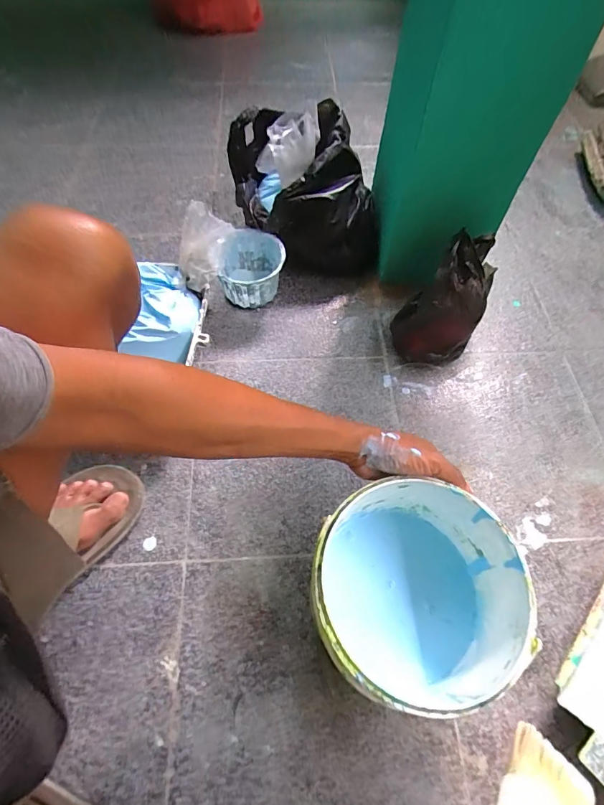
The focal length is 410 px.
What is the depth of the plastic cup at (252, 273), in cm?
69.8
